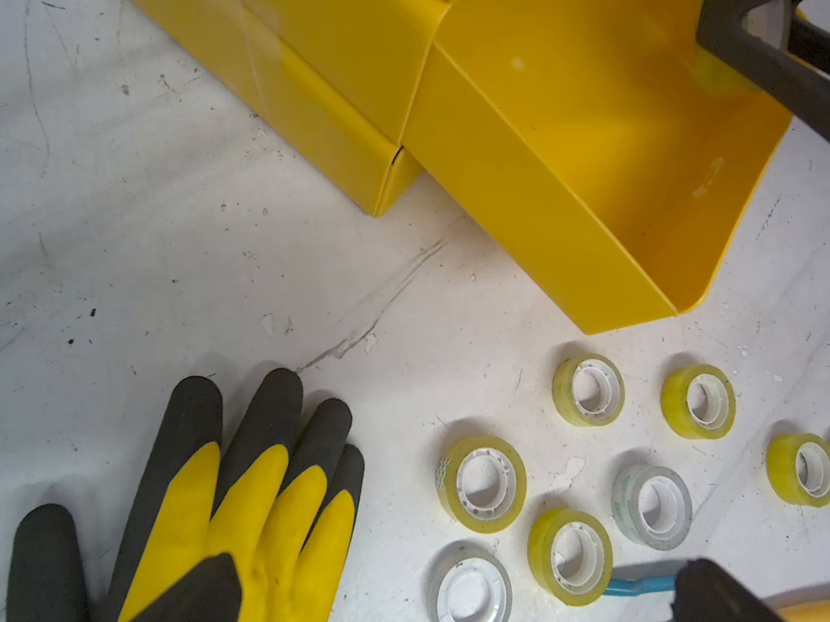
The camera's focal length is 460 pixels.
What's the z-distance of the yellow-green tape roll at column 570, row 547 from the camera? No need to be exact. The z-distance from the camera to the yellow-green tape roll at column 570, row 547 is 28 cm.
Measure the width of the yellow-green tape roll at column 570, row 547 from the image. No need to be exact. The width of the yellow-green tape roll at column 570, row 547 is 5 cm.
